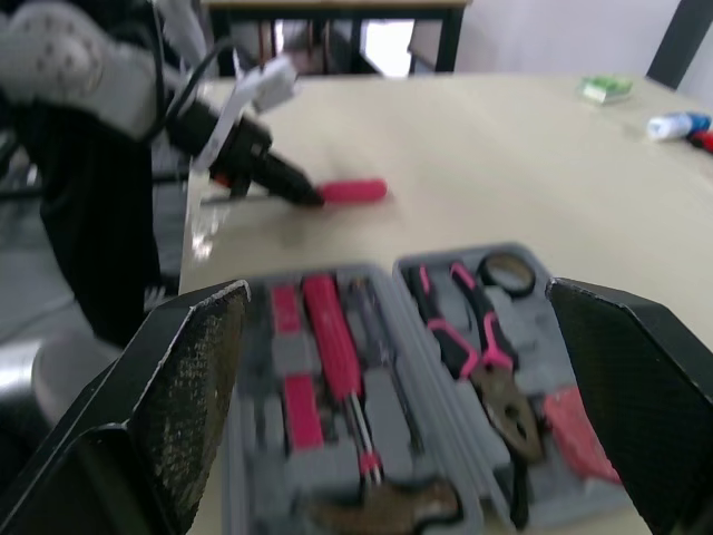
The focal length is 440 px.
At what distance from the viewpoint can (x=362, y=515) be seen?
0.212 meters

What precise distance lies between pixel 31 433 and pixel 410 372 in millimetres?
286

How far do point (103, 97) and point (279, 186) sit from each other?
153 mm

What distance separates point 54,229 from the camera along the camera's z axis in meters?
0.869

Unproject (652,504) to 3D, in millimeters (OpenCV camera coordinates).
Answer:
(47, 37, 67)

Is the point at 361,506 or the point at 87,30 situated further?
the point at 87,30

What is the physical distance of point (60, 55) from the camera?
29.9cm

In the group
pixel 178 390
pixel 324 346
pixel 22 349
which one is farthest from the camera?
pixel 22 349

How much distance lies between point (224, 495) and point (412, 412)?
11.1cm

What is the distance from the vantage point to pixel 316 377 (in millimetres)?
271

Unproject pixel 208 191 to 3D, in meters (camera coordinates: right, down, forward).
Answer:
(-0.150, -0.077, 0.443)

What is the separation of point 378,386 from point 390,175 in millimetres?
278

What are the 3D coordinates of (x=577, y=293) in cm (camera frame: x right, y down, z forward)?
(4.5, 0.5, 8.7)

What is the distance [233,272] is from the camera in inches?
13.89

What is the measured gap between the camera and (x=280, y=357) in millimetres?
274

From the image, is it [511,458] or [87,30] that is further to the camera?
[87,30]

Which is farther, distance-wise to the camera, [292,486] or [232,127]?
[232,127]

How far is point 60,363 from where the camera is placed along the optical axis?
353mm

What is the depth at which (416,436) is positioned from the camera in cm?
24.6

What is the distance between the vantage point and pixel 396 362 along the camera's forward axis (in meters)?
0.280

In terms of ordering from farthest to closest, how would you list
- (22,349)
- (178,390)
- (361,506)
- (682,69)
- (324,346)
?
(682,69)
(22,349)
(324,346)
(361,506)
(178,390)

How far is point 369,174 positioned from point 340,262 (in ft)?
0.503

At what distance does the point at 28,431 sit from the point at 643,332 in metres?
0.400
